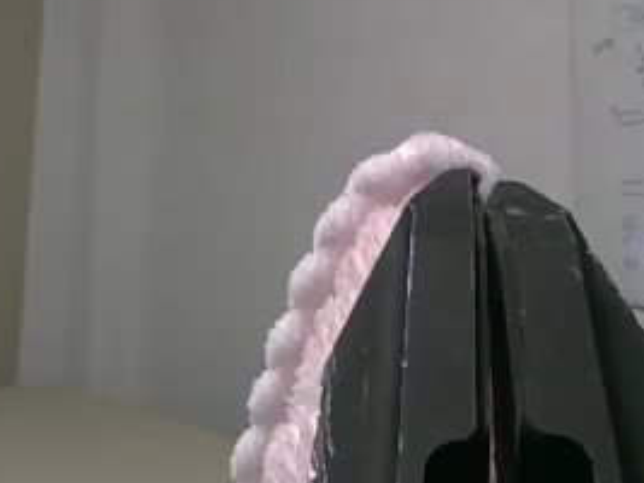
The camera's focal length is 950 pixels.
Find the distance between point 377,310 and point 435,8. I need it in m. Return JSON.
Answer: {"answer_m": 1.81}
Find the distance between point 167,163 and point 338,479. I need it in m. Return JSON.
Answer: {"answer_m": 2.56}
Find the distance between point 227,61 and point 264,143. I need it in m. Return JSON.
Answer: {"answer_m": 0.28}
How far away from the viewer does point 338,479 sit (m)? Return JSON.
Answer: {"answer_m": 0.08}
Pick the farther one: point 377,310 or point 227,61. Return JSON.
Answer: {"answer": "point 227,61"}
Of point 167,163 and point 435,8, is the latter farther from the camera? Return JSON.
Answer: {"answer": false}
